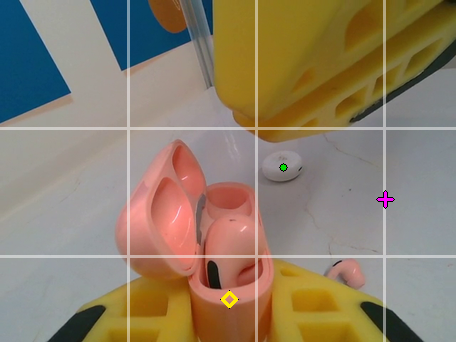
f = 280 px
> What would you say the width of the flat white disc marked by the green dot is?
4.8 centimetres
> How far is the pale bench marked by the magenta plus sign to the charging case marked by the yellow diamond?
25.3 centimetres
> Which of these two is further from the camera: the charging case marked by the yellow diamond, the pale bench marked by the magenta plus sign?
The pale bench
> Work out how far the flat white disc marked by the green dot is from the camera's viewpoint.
32.9 centimetres
